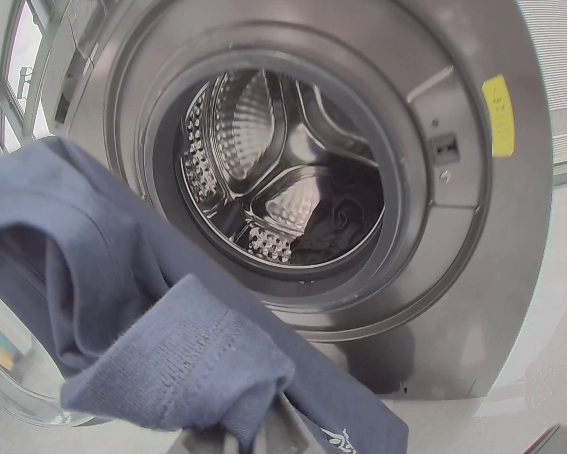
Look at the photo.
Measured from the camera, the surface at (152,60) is 18.2 centimeters away.
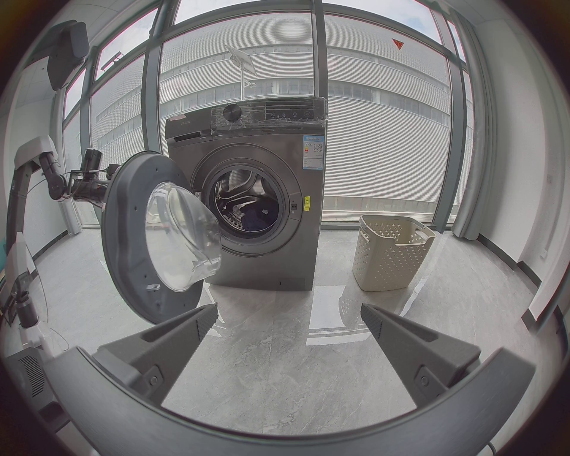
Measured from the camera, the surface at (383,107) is 89.7 centimeters away.
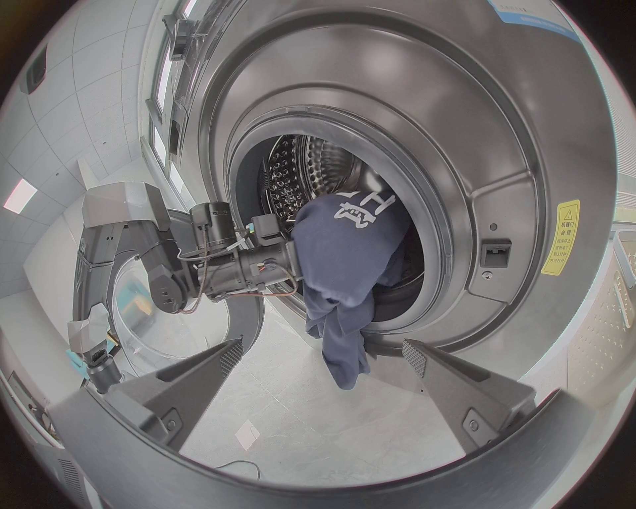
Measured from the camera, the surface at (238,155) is 17.3 centimeters away.
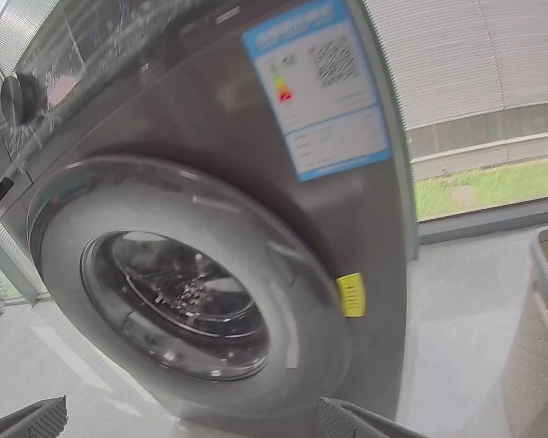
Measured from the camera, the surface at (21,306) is 194.1 centimeters away.
